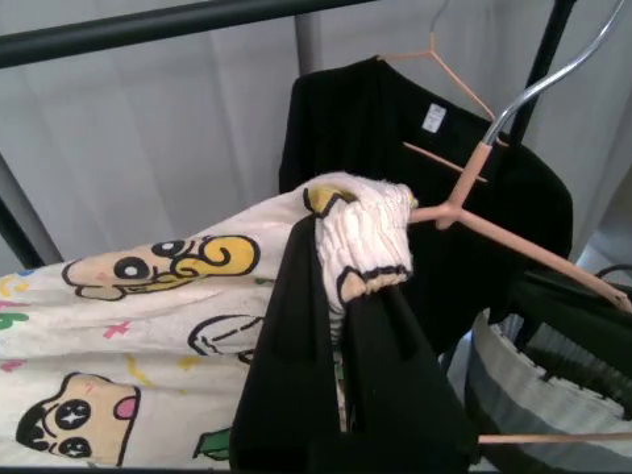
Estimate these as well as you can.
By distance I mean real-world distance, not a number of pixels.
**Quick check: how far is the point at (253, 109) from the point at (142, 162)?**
225 millimetres

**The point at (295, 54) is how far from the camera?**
756 millimetres

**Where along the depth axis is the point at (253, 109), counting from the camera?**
785 millimetres

